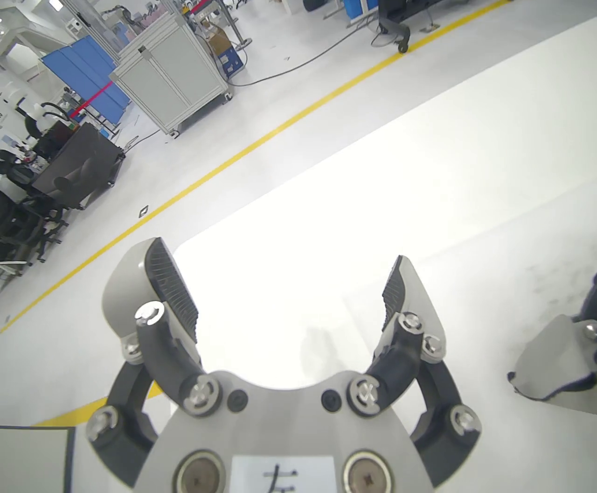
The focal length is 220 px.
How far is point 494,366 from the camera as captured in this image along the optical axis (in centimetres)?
17.9

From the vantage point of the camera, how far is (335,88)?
1.72 m

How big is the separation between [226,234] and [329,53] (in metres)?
2.52

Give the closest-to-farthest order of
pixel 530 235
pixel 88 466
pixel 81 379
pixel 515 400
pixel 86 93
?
pixel 515 400 → pixel 530 235 → pixel 88 466 → pixel 81 379 → pixel 86 93

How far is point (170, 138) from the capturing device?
278.7 cm

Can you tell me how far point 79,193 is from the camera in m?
2.78

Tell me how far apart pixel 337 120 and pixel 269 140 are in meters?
0.55

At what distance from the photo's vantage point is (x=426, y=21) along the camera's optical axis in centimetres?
165.1

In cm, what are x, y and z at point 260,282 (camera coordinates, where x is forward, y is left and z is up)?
(31.9, 4.2, -5.0)

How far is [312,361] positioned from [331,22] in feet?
11.40

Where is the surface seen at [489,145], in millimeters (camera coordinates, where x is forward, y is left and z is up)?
(267, -254, 129)

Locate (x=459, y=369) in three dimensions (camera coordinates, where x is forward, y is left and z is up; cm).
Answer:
(18.9, -14.9, -10.8)

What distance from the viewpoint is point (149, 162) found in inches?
106.79

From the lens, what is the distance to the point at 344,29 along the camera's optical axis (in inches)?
85.32

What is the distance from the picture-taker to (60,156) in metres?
2.45

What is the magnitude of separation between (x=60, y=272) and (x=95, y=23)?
2.56m

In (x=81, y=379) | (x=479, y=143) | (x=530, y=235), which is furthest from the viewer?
(x=81, y=379)

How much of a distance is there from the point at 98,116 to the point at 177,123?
4.01 meters

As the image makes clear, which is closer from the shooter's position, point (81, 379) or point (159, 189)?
point (81, 379)

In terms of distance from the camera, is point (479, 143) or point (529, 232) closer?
point (529, 232)

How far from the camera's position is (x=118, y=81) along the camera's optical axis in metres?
2.10

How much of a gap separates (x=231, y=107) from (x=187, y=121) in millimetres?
783
